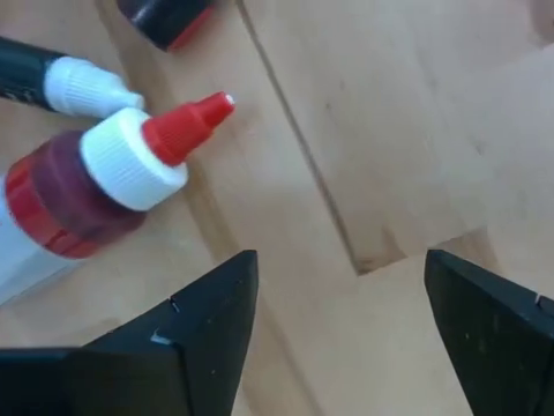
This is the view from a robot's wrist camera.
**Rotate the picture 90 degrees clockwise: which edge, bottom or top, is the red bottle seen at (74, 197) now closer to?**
top

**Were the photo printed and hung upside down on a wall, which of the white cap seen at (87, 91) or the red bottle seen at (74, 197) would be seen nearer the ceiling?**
the red bottle

